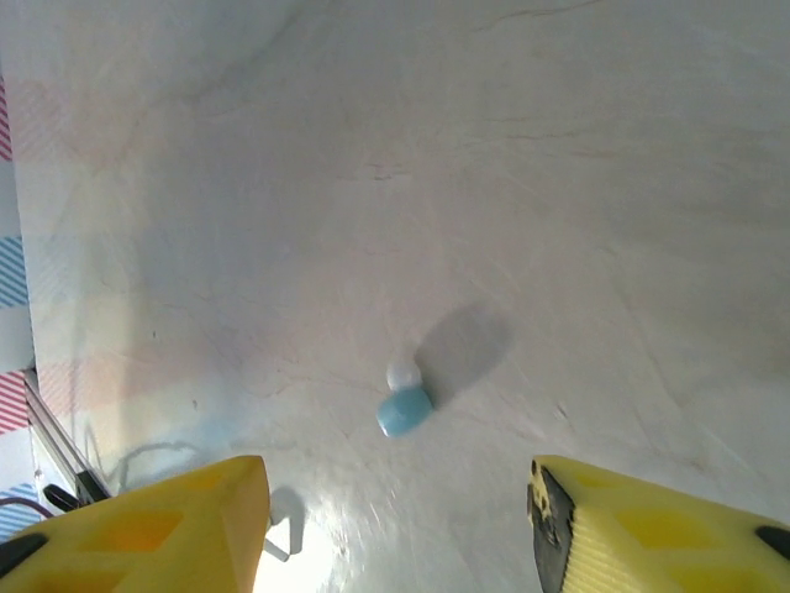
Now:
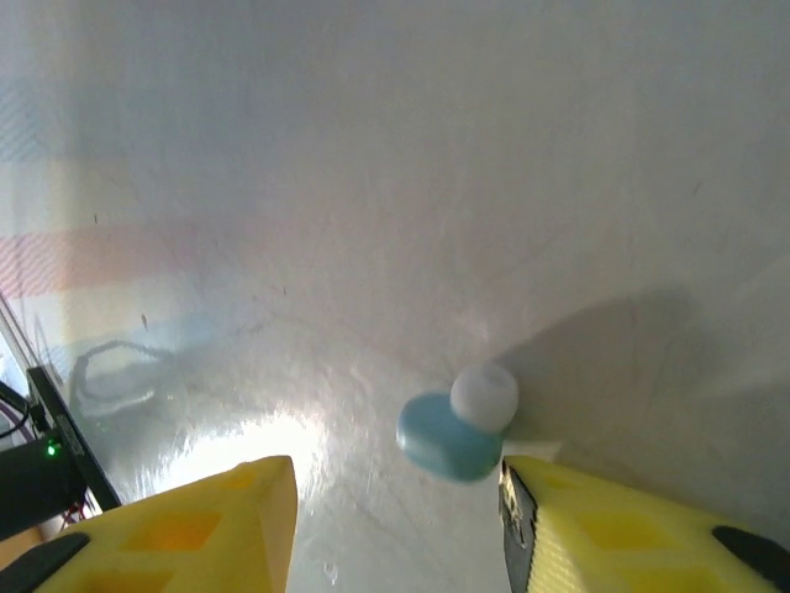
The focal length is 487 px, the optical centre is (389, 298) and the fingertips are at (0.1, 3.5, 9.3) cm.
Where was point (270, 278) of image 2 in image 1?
[288, 354]
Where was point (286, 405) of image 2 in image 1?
[303, 443]
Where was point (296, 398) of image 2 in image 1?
[310, 433]
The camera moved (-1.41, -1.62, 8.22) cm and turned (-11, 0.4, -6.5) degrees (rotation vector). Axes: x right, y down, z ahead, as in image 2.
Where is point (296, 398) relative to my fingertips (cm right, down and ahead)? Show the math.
In image 1: (310, 433)
Lens distortion: small
Without the rotation = (310, 433) rotated by (11, -0.4, 6.5) degrees = (300, 327)
Parallax in y = 327 - 398 = -71 px
Pixels from centre = 327 - 298 = 29 px
Depth = (focal length * move down - pixels from centre * move ahead) / parallax = (487 * (-1.62) - 29 * 8.22) / (-71) = (-788.94 - 238.38) / (-71) = -1027.32 / (-71) = 14.5 cm
Right of the camera = (x - centre x) * depth / focal length = (296 - 389) * 14.5 / 487 = -2.8 cm
Down from the camera = (y - centre y) * depth / focal length = (398 - 298) * 14.5 / 487 = 3.0 cm
From the fingertips = (right, down, depth) - fingertips = (-2.8, 3.0, 14.5) - (0.1, 3.5, 9.3) = (-2.9, -0.5, 5.2) cm
If I closed now, would that point be between the fingertips? no
